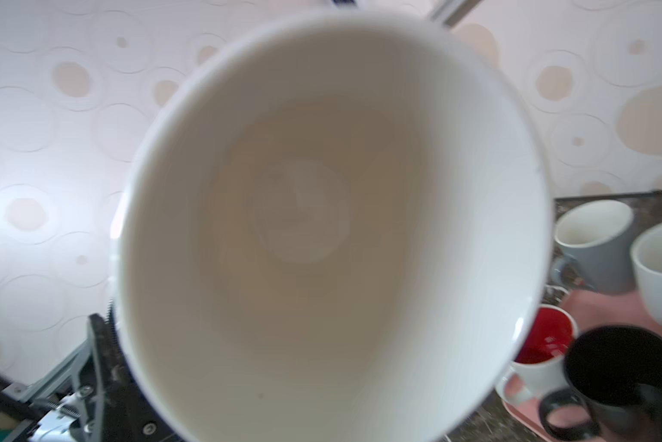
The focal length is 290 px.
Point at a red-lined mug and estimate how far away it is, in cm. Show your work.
Position in the image: (533, 368)
Endpoints: (521, 403), (570, 315)
Apparent size = sqrt((570 - 521)**2 + (403 - 315)**2) = 101 px
Physical size ~ 11.8 cm
Distance = focal length * physical size / apparent size = 290 * 11.8 / 101 = 33.9 cm
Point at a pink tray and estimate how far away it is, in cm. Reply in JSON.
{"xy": [596, 309], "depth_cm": 39.4}
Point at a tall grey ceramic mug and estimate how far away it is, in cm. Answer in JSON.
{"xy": [596, 230], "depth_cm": 39.1}
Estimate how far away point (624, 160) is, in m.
0.49
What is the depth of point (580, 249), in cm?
35.7
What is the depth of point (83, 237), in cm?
56.8
